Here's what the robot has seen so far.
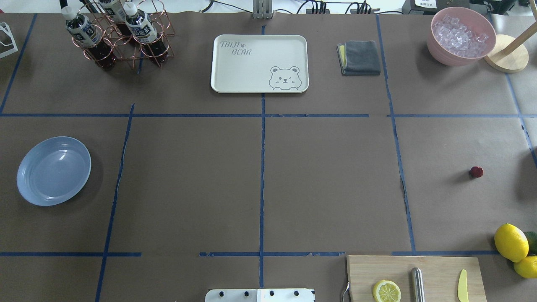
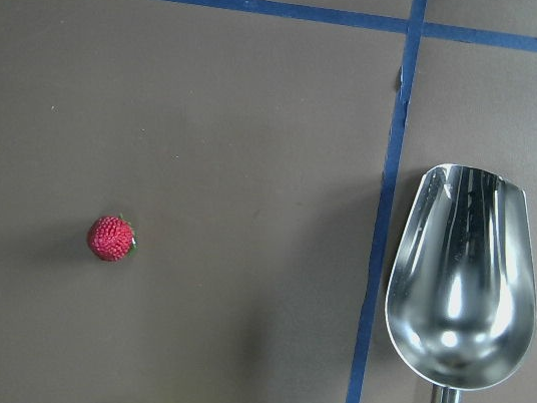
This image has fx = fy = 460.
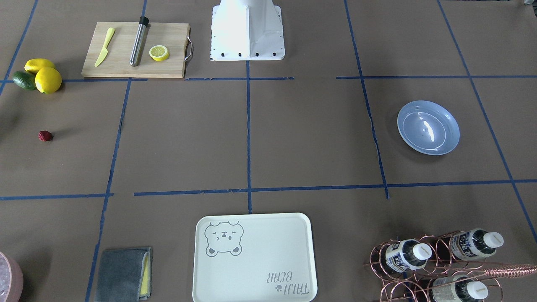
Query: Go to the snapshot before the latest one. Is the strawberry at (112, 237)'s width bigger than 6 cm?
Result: no
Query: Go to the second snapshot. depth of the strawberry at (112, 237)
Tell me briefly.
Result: The depth is 32.5 cm.
